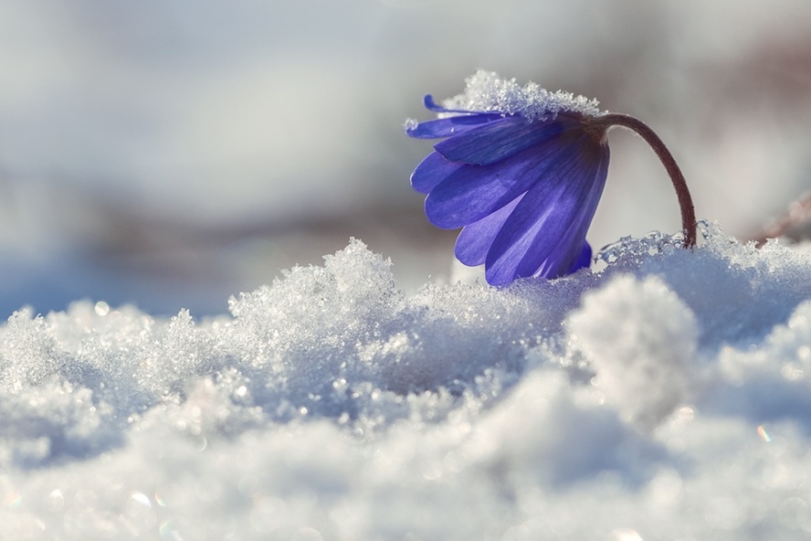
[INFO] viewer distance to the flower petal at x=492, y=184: 0.118 metres
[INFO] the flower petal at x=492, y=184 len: 0.015 metres
